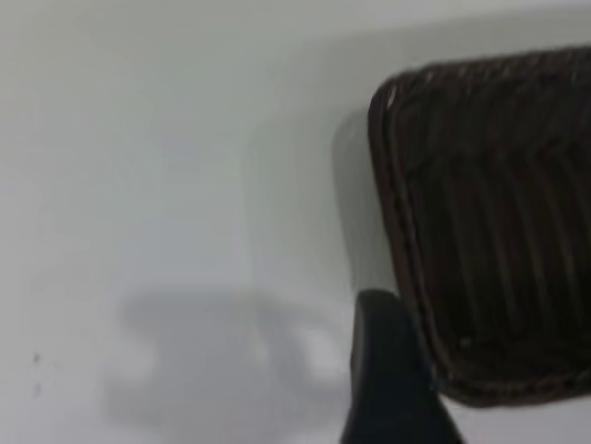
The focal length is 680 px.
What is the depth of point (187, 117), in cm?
50.9
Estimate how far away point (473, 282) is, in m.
0.465
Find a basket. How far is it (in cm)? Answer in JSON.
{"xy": [489, 230], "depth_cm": 47.5}
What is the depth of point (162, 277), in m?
0.480
